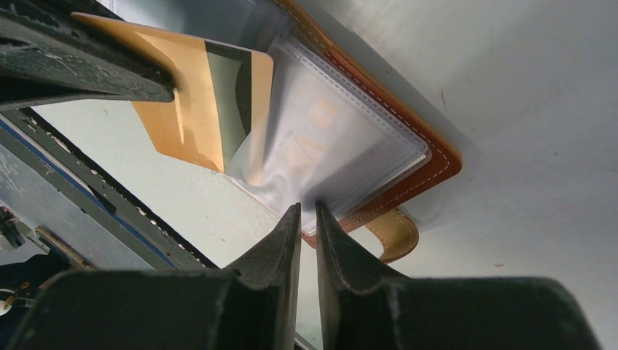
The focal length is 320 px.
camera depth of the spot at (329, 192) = 13.6 centimetres.
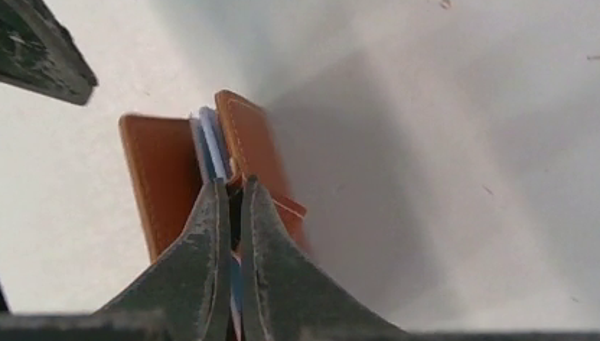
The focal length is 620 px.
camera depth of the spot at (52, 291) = 29.6 centimetres.
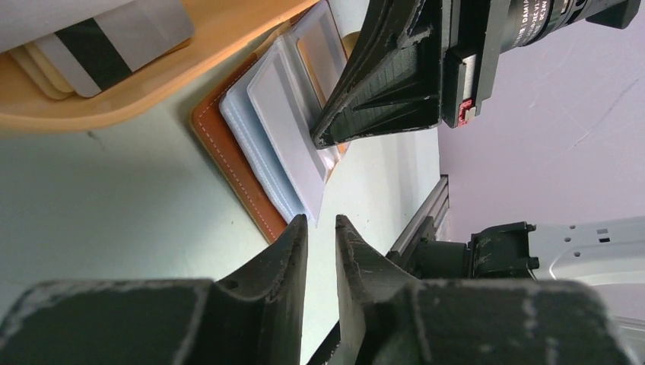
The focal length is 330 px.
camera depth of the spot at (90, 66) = 9.6 centimetres.
